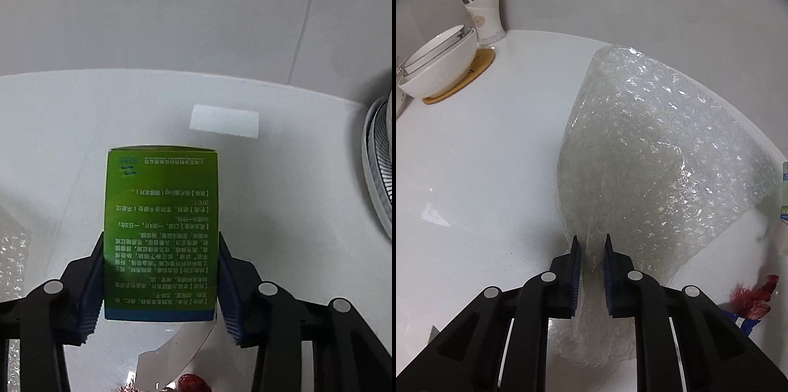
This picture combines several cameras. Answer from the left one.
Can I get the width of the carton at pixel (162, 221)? Something like 1.8 in.
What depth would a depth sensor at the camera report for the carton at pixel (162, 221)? About 3.8 in from the camera.
